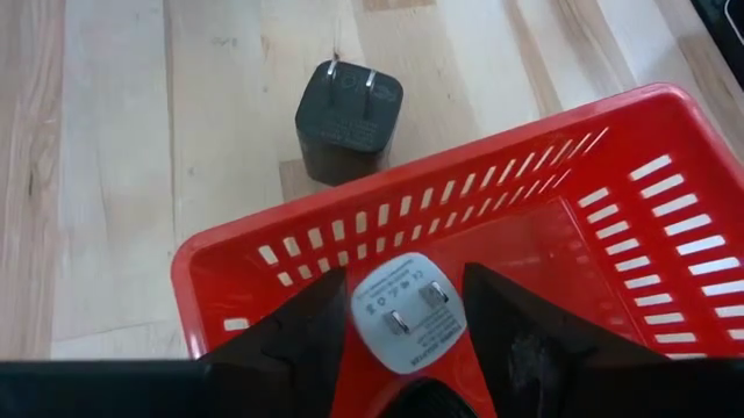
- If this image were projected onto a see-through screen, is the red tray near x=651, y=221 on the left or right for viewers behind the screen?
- Left.
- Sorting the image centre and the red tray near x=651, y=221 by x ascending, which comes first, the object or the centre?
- The centre.
